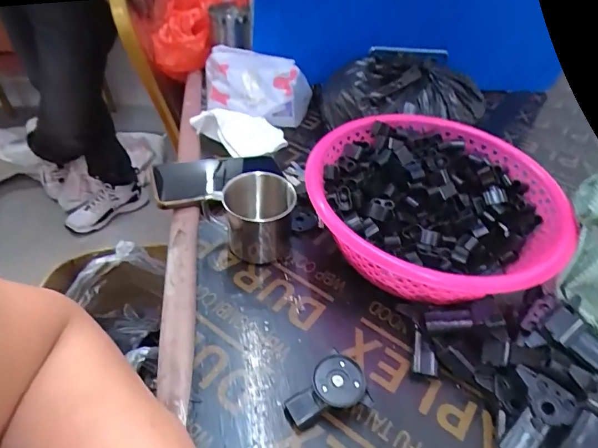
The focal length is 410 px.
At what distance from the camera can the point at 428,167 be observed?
487 millimetres

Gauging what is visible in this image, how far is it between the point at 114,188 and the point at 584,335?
1361 mm

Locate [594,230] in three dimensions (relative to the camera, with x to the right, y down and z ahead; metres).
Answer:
(0.267, 0.006, 0.371)

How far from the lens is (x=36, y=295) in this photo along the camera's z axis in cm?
30.6

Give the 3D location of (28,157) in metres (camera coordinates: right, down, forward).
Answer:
(-0.938, -0.232, 1.427)

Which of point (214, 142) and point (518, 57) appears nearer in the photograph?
point (214, 142)

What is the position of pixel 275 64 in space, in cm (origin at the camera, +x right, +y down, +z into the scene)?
(-3.4, -22.7, 58.4)

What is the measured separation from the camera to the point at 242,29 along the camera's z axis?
29.46 inches

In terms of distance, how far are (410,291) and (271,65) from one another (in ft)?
1.27

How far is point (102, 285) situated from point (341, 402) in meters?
0.54

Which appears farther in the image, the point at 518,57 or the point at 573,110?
the point at 518,57

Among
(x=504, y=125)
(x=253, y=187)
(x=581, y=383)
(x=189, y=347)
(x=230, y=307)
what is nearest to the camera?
(x=581, y=383)

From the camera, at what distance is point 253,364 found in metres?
0.36

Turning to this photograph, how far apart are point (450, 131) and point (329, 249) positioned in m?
0.21

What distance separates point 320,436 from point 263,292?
14.9cm

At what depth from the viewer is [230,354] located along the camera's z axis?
374 mm

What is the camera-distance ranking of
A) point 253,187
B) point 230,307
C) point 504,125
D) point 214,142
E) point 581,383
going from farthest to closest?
point 504,125 → point 214,142 → point 253,187 → point 230,307 → point 581,383

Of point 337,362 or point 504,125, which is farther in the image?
point 504,125

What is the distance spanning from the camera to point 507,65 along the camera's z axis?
927 millimetres

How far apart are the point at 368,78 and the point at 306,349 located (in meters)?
0.39

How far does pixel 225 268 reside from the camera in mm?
438

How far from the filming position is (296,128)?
0.65 meters

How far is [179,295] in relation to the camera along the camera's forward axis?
40.5cm
